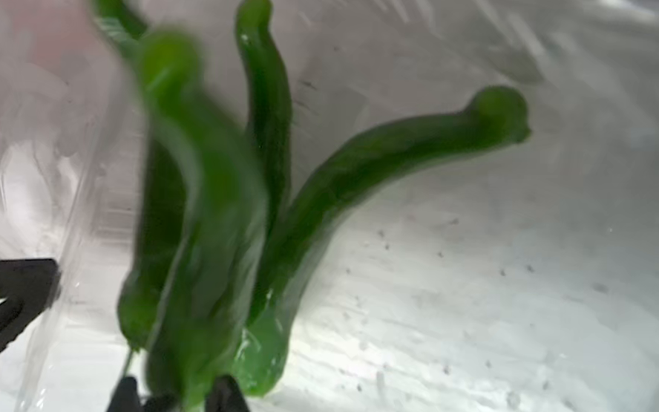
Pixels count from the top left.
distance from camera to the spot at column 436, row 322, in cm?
16.7 centimetres.
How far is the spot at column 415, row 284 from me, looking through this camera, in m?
0.166 metres.
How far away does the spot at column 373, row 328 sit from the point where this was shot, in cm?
17.1 centimetres.
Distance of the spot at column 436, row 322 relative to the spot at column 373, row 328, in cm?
1.8 centimetres.
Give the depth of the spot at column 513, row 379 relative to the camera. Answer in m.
0.166 metres.
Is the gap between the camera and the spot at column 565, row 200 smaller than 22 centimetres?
Yes.
